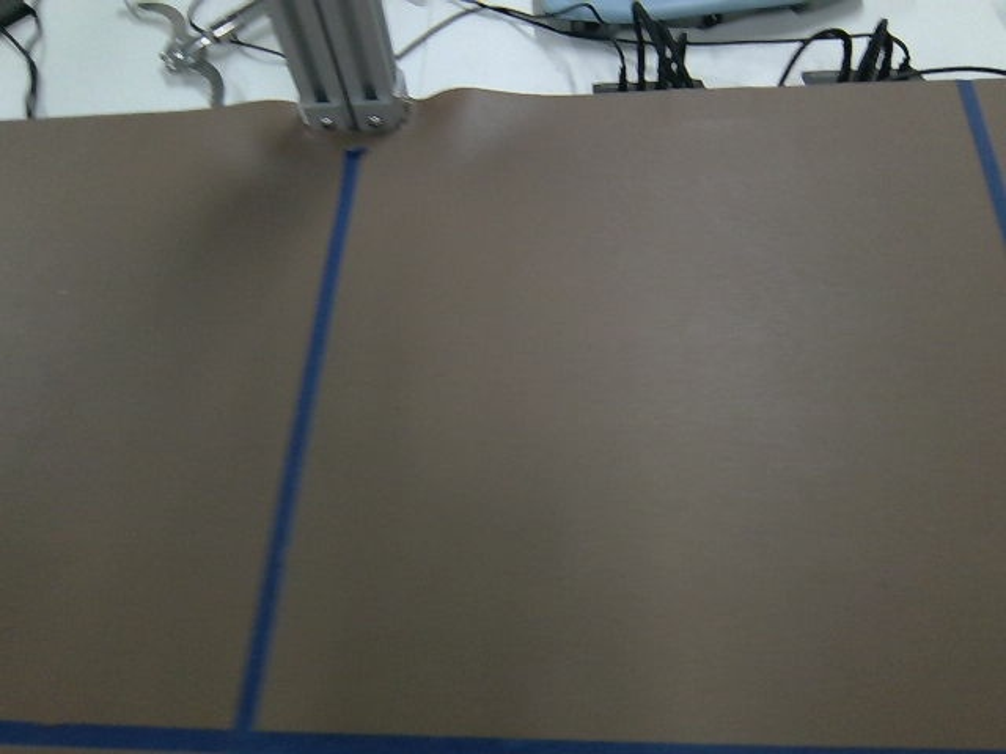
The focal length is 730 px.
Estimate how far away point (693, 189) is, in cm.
45.2
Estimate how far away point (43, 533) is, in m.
0.383
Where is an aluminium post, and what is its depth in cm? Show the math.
Position in the image: (338, 62)
Edge pixels: (291, 76), (391, 49)
Apparent size = sqrt((391 - 291)**2 + (76 - 49)**2) = 104 px
Real size ~ 6.6 cm
Distance from the camera = focal length * real size / apparent size = 730 * 6.6 / 104 = 46.3 cm
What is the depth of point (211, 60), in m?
0.691
